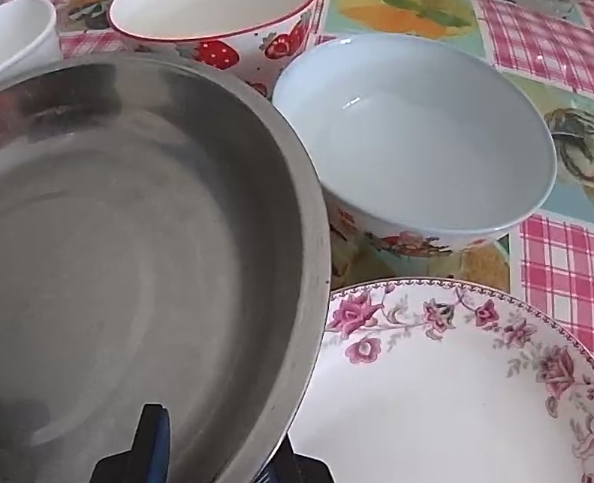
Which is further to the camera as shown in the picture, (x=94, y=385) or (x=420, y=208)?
(x=420, y=208)

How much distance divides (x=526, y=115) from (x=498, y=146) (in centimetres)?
2.0

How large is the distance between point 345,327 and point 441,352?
0.039 metres

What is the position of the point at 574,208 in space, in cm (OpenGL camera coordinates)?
(14.9, 2.2, -21.5)

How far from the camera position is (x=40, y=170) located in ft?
0.591

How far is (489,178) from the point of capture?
182mm

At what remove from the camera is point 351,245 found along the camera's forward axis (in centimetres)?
20.1

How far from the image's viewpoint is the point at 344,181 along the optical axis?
188mm

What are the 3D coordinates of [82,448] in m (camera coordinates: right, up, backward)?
(-0.065, -0.064, -0.122)

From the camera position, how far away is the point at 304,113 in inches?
7.34

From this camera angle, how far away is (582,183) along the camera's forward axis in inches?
8.82

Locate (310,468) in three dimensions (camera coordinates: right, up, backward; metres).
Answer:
(0.004, -0.047, -0.089)

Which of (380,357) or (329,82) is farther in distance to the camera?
(329,82)

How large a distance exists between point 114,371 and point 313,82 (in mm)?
141

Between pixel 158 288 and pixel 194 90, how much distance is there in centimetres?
7.7

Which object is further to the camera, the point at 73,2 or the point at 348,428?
the point at 73,2

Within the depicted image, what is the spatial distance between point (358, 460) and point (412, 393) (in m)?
0.031

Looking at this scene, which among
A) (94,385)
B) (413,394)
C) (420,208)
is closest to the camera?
(94,385)

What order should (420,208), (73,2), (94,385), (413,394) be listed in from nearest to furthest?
(94,385)
(413,394)
(420,208)
(73,2)

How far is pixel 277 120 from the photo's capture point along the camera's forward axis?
0.486ft

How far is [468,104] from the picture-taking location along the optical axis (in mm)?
197

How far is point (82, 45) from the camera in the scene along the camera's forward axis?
0.303 metres
